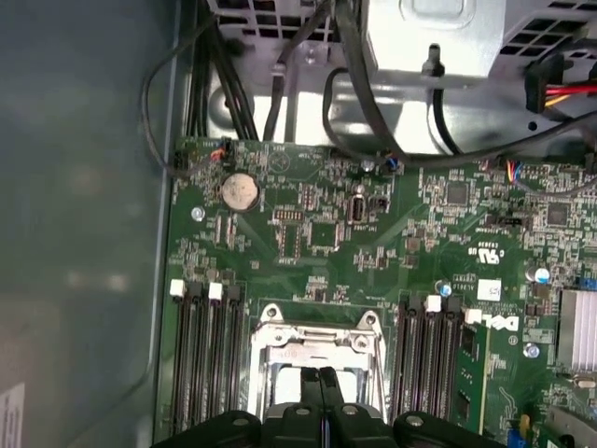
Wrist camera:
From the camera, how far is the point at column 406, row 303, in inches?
7.9 inches

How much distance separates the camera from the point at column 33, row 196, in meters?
0.107 meters

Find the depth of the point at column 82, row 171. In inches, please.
5.1 inches

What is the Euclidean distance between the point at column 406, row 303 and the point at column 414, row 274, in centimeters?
1.8 centimeters

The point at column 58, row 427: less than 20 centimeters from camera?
yep

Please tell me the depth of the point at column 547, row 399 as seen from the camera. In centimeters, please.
20.7 centimeters

